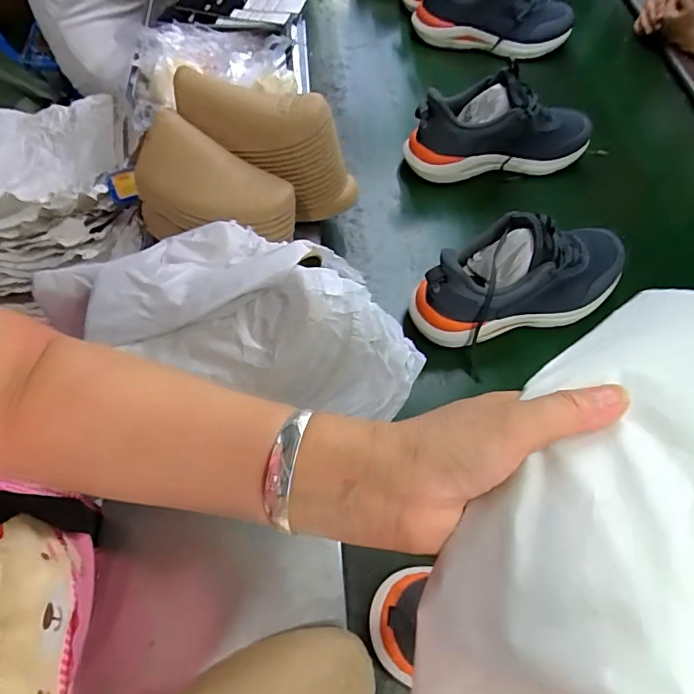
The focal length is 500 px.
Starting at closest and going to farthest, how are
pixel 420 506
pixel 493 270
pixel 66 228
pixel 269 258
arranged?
pixel 420 506
pixel 269 258
pixel 493 270
pixel 66 228

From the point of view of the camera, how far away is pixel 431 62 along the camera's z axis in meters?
1.046

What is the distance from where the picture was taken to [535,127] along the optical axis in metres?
0.778

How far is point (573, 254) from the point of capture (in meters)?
0.629

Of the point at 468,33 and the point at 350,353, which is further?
the point at 468,33

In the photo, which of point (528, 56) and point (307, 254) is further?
point (528, 56)

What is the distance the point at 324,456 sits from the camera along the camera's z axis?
0.736 feet

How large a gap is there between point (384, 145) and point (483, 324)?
514 millimetres

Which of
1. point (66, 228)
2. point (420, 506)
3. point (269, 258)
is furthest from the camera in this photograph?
point (66, 228)

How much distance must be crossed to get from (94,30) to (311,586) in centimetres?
112.3

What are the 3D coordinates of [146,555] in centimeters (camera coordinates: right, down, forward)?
(-20.7, 21.6, 51.6)

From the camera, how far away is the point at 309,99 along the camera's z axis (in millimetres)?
599

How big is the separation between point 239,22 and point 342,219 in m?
0.424

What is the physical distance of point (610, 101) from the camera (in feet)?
3.590

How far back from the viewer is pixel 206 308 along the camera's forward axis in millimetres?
383

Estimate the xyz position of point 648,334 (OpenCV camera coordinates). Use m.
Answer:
(0.158, -0.006, 0.262)

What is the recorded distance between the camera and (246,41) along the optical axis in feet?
2.680

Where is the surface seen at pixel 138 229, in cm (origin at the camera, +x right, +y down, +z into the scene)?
(-31.6, -17.9, 75.7)

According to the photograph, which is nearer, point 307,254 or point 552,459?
point 552,459

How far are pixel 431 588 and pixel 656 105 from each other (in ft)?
4.061

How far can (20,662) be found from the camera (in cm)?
28.7

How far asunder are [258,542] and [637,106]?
1172 mm

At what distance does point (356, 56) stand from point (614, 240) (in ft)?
2.082
